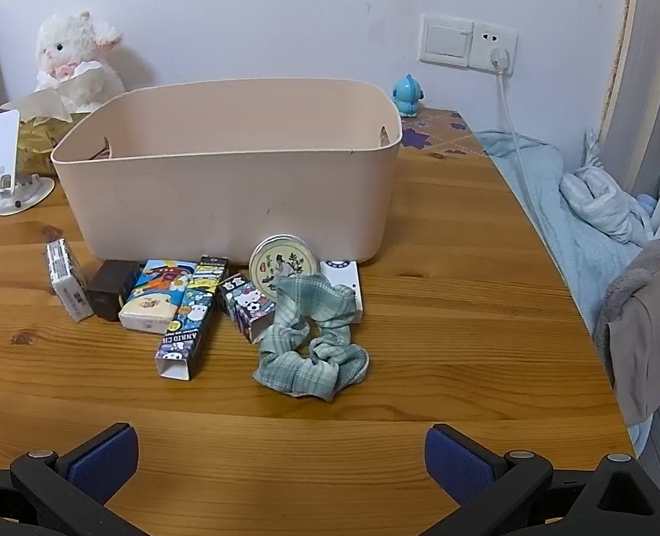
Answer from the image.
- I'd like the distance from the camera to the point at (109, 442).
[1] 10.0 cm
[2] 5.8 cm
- [1]
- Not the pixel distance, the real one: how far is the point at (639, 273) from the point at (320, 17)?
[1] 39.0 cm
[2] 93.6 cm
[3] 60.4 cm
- [3]
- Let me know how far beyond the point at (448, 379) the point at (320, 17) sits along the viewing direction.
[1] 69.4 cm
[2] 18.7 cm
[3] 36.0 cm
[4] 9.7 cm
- [3]
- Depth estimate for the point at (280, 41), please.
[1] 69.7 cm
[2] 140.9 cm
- [1]
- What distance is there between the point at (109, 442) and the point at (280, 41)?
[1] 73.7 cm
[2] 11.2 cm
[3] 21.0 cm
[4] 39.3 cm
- [1]
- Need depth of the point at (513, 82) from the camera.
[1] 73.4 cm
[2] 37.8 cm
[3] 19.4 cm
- [1]
